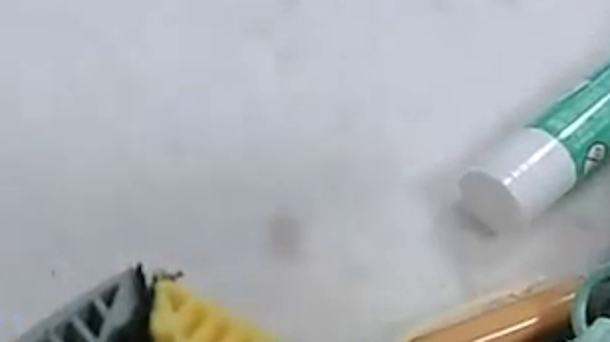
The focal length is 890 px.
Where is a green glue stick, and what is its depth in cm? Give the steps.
Location: (571, 140)
Edge pixels: (556, 101), (603, 160)
Span in pixels = √((603 − 556)² + (160 − 101)²) = 75 px
Actual span ≈ 1.9 cm
Depth = focal length × actual span / span in pixels = 890 × 1.9 / 75 = 22.5 cm
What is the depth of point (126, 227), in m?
0.241
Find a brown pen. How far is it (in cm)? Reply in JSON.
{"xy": [517, 323], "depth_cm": 20.9}
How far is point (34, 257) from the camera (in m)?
0.236
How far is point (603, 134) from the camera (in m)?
0.234
